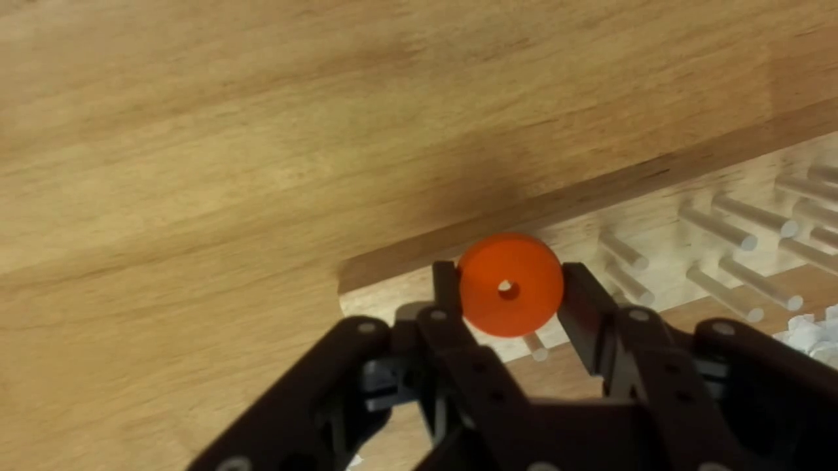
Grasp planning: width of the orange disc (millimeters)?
Just about 35 millimeters.
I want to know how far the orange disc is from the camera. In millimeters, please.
About 155 millimeters.
